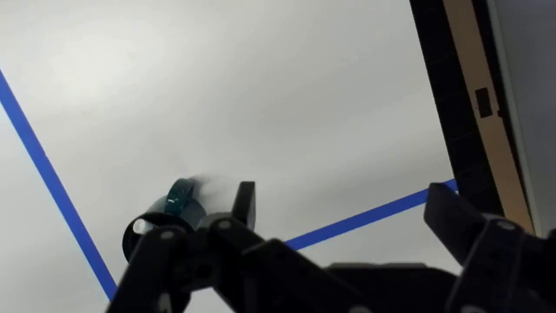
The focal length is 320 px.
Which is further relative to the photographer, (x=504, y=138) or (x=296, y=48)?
(x=504, y=138)

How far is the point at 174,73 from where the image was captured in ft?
1.570

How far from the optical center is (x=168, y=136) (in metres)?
0.499

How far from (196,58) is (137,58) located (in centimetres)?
8.6

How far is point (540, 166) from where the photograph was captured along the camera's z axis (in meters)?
1.237

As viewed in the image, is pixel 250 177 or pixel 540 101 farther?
pixel 540 101

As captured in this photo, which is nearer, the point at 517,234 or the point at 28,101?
the point at 517,234

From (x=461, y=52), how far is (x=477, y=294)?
1.405 metres

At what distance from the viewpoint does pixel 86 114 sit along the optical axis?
485 millimetres

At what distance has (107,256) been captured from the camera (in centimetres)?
53.8

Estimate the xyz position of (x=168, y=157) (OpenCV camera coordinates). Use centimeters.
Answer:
(-17.7, -0.1, 50.6)

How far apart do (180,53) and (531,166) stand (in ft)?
4.666

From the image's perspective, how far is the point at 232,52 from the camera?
1.561 ft

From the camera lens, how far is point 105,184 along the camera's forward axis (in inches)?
20.12

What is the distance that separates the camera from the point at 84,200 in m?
0.515

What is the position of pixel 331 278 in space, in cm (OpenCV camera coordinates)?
(1.3, 3.0, 8.0)

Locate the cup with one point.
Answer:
(195, 214)

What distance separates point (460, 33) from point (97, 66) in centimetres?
126.4
